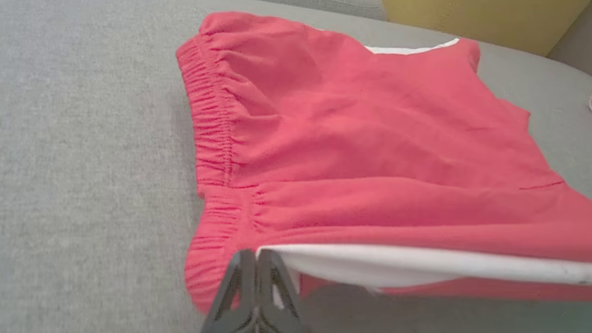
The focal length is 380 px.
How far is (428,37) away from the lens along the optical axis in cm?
48.5

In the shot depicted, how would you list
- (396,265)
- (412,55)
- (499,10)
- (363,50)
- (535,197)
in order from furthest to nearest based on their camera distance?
(499,10) > (412,55) > (363,50) > (535,197) > (396,265)

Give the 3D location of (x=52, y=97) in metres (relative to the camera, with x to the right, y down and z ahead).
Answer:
(-0.136, -0.040, 0.207)

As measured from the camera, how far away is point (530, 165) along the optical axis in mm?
281

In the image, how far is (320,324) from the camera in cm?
16.5

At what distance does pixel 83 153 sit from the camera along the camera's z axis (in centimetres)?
18.5

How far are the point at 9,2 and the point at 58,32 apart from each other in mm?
62

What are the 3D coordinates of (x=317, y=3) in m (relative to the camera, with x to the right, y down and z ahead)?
(0.030, -0.246, 0.630)

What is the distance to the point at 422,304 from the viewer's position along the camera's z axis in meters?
0.19

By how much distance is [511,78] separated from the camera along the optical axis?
45.1 cm

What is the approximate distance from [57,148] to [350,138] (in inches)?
5.97

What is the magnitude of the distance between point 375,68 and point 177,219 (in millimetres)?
203

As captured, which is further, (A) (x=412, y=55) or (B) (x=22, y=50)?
(A) (x=412, y=55)

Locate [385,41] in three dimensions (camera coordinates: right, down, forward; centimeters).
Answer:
(9.1, -12.7, 43.0)

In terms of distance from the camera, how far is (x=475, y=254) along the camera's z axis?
0.436ft

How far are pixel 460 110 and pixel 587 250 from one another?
166 millimetres

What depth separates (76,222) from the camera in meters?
0.16

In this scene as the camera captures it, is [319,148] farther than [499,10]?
No

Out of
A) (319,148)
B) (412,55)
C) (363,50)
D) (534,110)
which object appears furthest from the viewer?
(534,110)

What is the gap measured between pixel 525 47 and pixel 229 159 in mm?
760

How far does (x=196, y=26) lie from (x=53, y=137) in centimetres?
17.2

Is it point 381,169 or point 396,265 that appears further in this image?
point 381,169

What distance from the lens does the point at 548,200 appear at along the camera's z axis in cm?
23.2
